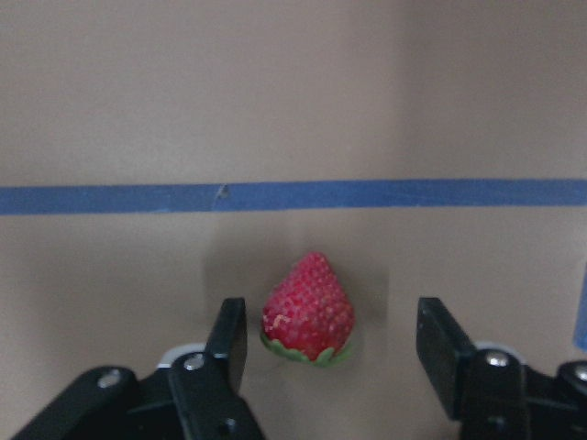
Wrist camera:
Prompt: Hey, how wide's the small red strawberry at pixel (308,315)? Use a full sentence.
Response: The true width of the small red strawberry at pixel (308,315) is 28 millimetres.

